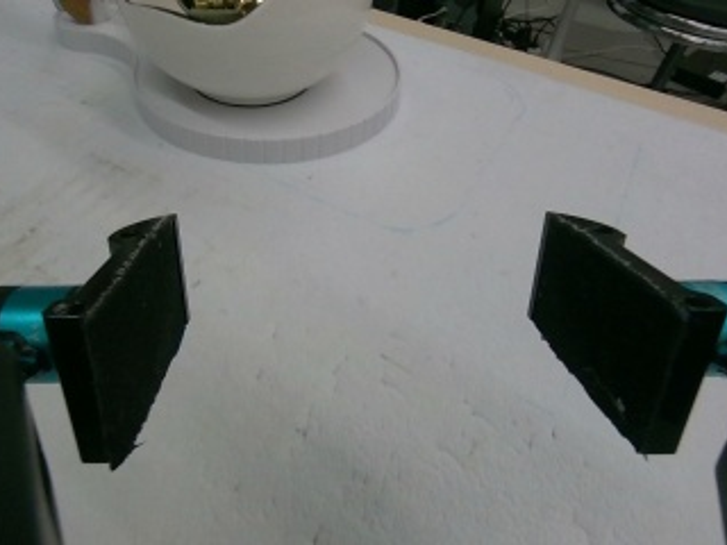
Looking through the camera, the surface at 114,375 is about 74 millimeters away.
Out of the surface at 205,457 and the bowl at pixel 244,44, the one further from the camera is the bowl at pixel 244,44.
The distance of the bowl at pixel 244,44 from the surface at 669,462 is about 235 millimeters.
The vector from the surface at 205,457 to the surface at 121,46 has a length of 290 millimeters.
